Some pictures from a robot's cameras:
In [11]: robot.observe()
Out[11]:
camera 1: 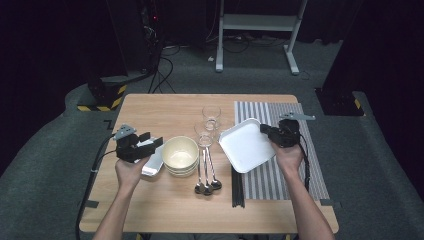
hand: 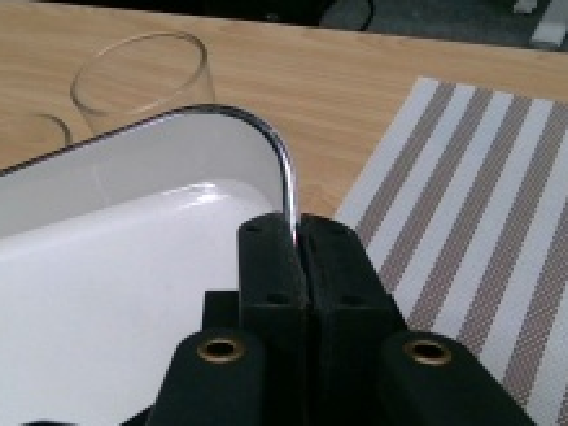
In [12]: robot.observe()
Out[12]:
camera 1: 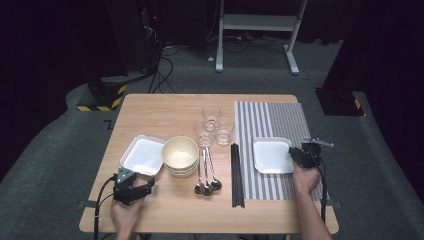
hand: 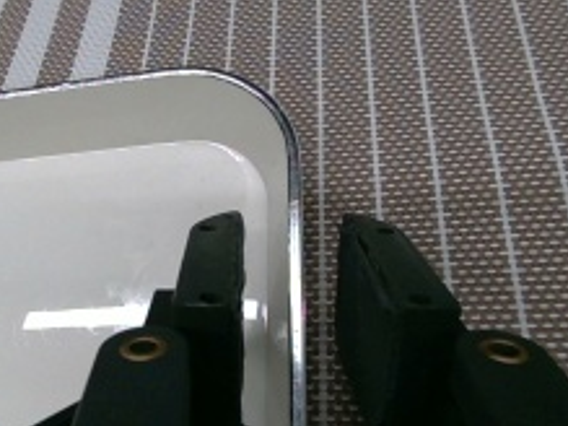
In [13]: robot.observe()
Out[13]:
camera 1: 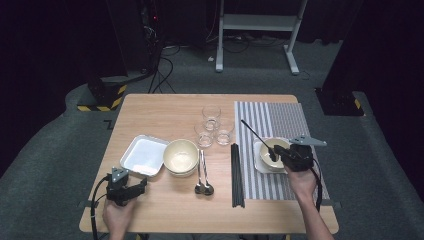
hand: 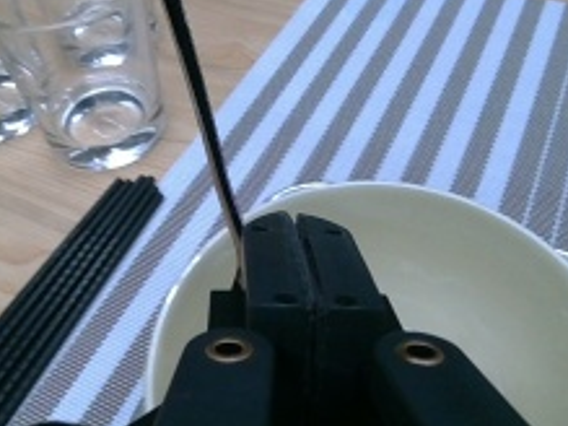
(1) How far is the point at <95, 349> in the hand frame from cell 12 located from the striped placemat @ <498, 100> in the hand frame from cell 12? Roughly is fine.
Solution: They're about 11 cm apart.
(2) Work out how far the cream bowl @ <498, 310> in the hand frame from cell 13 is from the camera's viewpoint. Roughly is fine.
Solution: Approximately 18 cm.
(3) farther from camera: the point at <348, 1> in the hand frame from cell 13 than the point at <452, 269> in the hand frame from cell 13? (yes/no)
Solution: yes
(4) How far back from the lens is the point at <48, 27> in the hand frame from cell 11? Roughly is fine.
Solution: The depth is 54 cm.
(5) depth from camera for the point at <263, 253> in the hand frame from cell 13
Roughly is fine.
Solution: 10 cm, roughly.
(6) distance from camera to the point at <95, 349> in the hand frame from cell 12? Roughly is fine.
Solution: Depth: 12 cm.
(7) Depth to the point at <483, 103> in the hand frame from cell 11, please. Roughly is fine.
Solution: Its depth is about 35 cm.
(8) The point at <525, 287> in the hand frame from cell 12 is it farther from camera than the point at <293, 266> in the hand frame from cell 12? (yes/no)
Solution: yes
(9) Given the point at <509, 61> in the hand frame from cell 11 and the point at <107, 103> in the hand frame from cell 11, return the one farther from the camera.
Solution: the point at <509, 61> in the hand frame from cell 11
